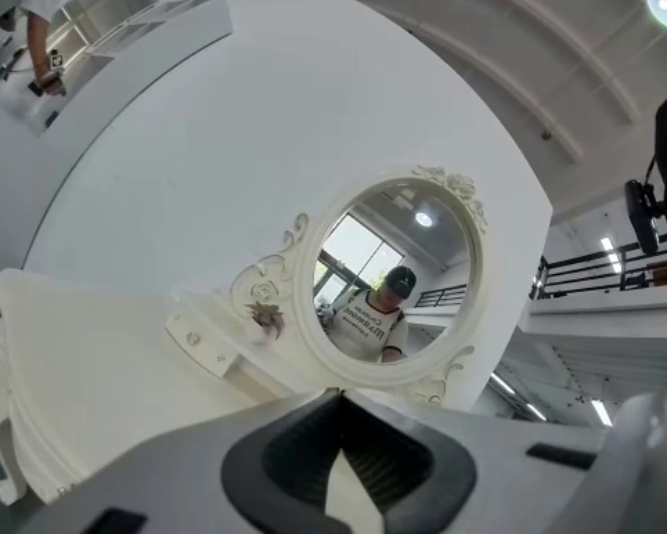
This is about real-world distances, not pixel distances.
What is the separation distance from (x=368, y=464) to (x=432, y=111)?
3.340 ft

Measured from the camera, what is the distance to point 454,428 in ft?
0.18

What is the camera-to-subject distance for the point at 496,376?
11.079 feet

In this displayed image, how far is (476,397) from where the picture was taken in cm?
50.9

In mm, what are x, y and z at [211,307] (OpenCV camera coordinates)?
(-276, 87, 428)

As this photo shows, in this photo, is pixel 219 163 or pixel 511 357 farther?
pixel 511 357

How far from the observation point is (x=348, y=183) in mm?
576

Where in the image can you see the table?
(80, 370)

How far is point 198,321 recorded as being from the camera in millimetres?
359

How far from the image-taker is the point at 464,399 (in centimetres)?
49.4

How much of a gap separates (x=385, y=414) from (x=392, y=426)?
1.0 centimetres

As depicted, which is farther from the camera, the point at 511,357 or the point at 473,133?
the point at 511,357

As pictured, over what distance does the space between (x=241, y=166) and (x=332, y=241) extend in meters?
0.35

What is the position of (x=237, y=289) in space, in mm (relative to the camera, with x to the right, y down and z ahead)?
(-238, 53, 489)

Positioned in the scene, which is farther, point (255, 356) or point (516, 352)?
point (516, 352)

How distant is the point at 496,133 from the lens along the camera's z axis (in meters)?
0.74

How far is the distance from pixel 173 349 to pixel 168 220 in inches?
16.04

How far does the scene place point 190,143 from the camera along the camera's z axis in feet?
1.99
